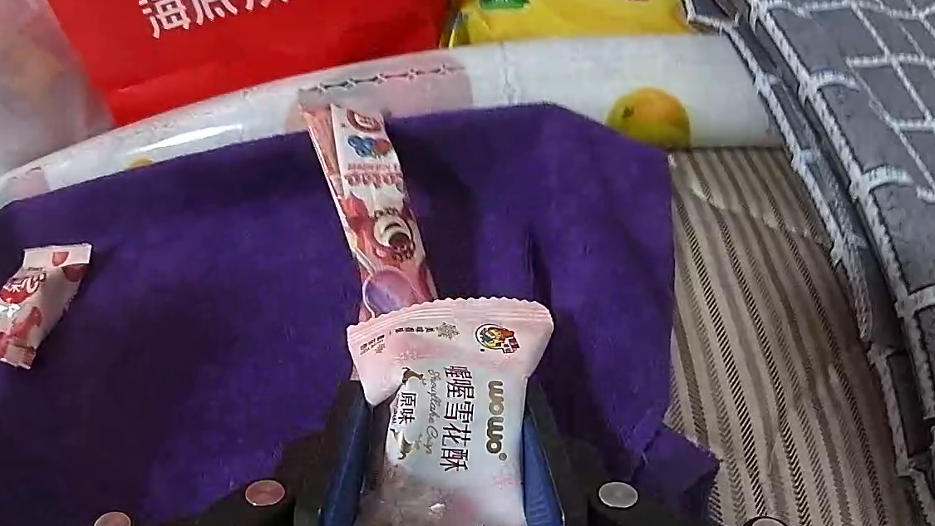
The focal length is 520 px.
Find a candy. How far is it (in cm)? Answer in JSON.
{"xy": [28, 301], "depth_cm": 19.3}
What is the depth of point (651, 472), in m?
0.099
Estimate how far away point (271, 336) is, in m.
0.183
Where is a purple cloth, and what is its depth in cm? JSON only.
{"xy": [199, 332], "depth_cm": 18.9}
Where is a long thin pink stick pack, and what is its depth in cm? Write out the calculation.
Location: (368, 208)
Endpoints: (336, 206), (407, 186)
Apparent size = √((407 − 336)² + (206 − 186)²) = 74 px
Real size ≈ 2.5 cm
Depth = focal length × real size ÷ apparent size = 520 × 2.5 ÷ 74 = 17.6 cm
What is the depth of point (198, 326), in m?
0.191
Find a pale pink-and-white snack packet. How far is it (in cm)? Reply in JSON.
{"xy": [451, 434], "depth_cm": 10.0}
